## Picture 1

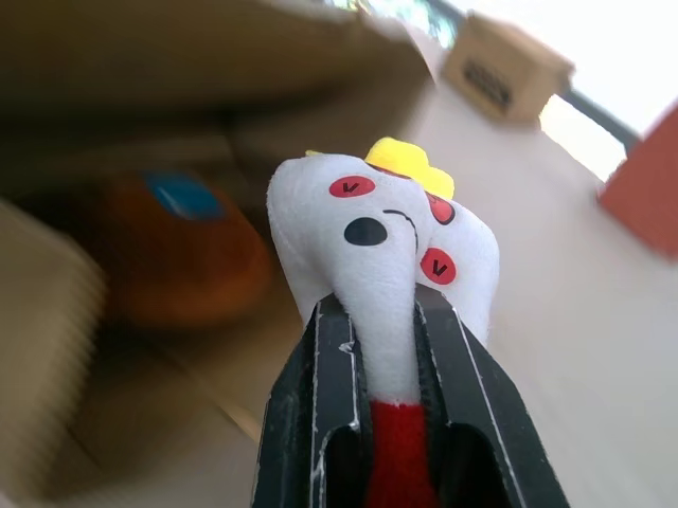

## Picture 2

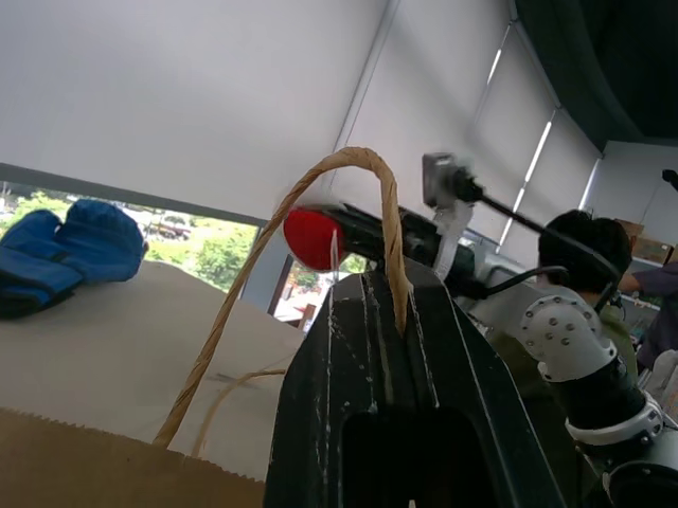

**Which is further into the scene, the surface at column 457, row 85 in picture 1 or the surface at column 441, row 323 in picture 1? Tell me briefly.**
The surface at column 457, row 85 in picture 1 is the farther one.

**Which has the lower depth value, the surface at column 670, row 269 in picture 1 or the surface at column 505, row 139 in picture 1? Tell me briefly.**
The surface at column 670, row 269 in picture 1 is closest.

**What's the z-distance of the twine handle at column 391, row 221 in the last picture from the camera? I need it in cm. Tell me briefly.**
I'd estimate 8.1 centimeters.

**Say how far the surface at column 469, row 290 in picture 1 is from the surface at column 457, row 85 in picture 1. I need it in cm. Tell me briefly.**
Close to 54.1 centimeters.

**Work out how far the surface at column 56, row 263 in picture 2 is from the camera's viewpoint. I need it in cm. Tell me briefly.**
The camera is 49.6 centimeters from the surface at column 56, row 263 in picture 2.

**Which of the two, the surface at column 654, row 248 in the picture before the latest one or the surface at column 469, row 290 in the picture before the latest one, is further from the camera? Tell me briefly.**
It's the surface at column 654, row 248 in the picture before the latest one.

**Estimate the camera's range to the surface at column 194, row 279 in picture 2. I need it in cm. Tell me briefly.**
That's 79.8 centimeters.

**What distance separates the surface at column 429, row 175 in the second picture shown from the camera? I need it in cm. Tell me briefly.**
29.7 centimeters.

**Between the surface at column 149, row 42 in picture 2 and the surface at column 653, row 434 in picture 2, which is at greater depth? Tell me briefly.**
My answer is the surface at column 149, row 42 in picture 2.

